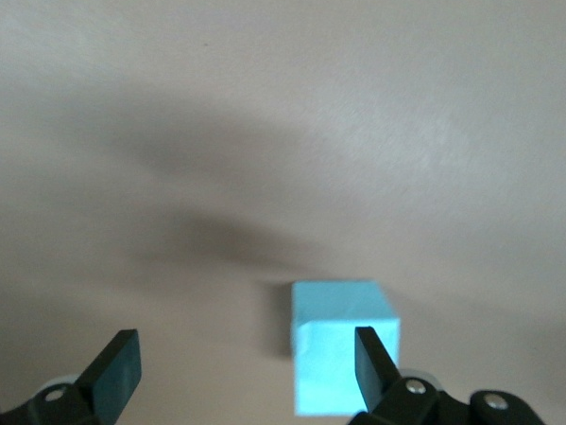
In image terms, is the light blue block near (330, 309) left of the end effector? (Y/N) N
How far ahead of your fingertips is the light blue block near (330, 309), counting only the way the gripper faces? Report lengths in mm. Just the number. 58
